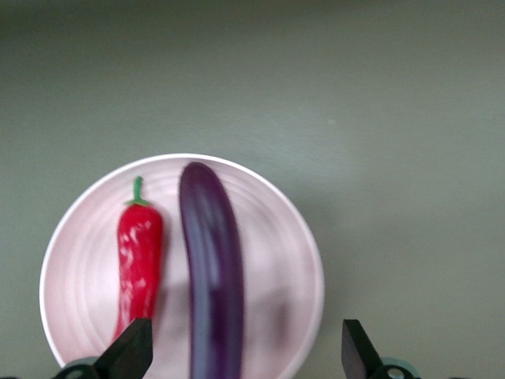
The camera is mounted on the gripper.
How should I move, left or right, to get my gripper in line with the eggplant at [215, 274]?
Looks like left.

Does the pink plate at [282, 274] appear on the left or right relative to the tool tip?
Easy: right.

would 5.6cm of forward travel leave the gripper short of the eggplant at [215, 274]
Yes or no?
no

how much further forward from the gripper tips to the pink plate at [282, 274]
9.0cm in the pointing direction.

